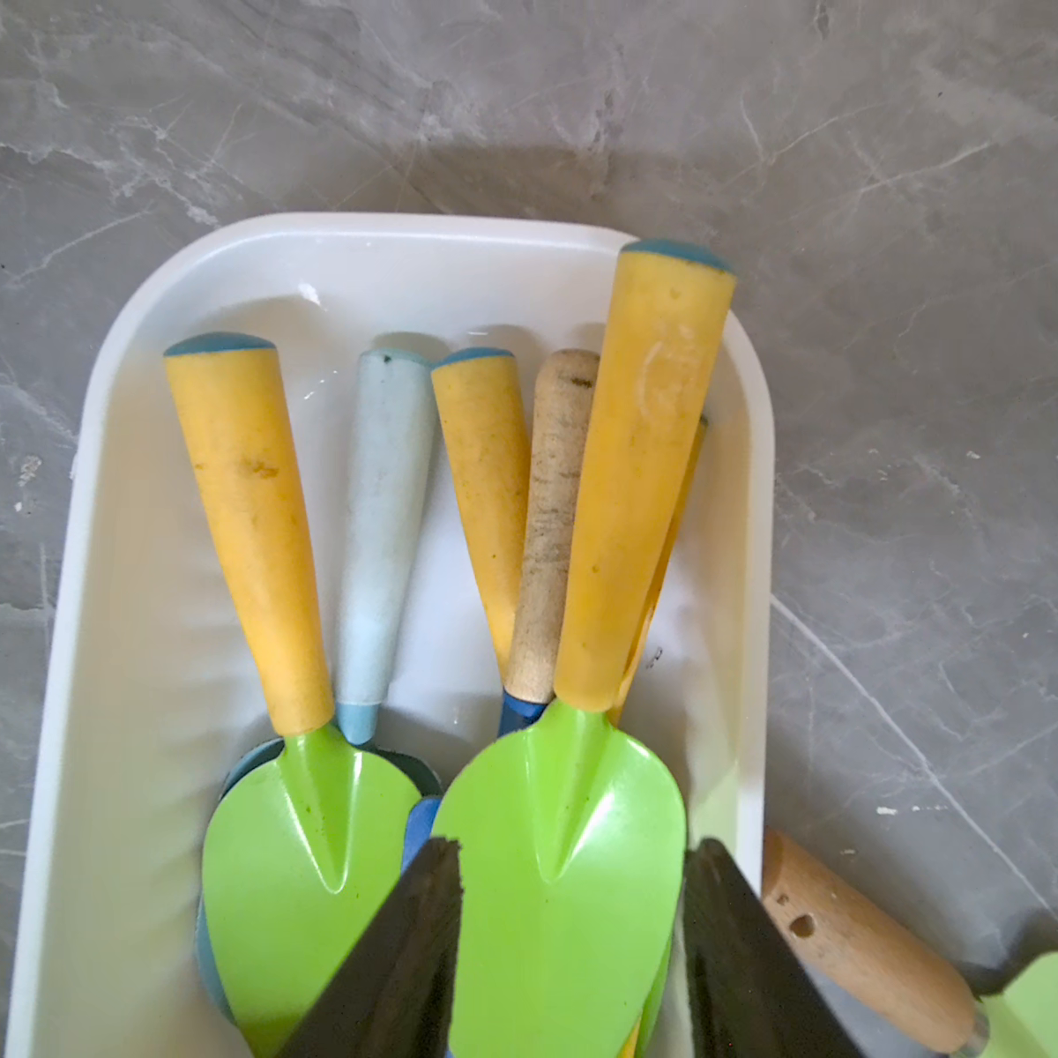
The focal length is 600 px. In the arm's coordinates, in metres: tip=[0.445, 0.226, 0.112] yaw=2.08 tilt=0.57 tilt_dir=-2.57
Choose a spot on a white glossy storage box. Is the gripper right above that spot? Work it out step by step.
White glossy storage box: at (152, 696)
Going straight down, the gripper lands at: (566, 765)
Offset right in the image ≈ -0.113 m
Offset up in the image ≈ 0.015 m
Image right, in the arm's axes = (cos(yaw), sin(yaw)) = (cos(2.08), sin(2.08)) = (-0.487, 0.873)
Image up, in the arm's axes = (-sin(yaw), cos(yaw)) = (-0.873, -0.487)
Move = offset right × image right + offset up × image up = -0.113 × (-0.487, 0.873) + 0.015 × (-0.873, -0.487) = (0.042, -0.106) m
Goal = tip + move = (0.445, 0.226) + (0.042, -0.106) = (0.487, 0.120) m
Length of the move = √(0.042² + (-0.106)²) = 0.114 m
Lined up (within 0.02 m)? 0.114 ≥ 0.02, so no
